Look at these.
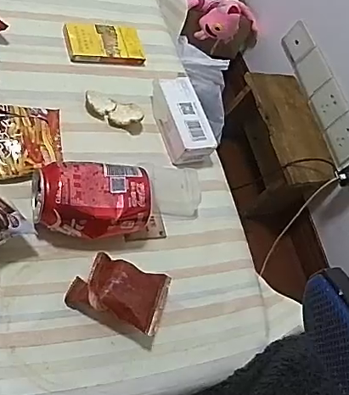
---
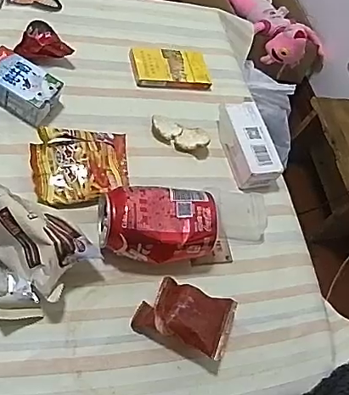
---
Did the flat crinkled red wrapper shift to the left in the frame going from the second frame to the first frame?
yes
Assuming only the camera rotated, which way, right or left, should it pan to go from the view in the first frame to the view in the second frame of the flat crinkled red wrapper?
left
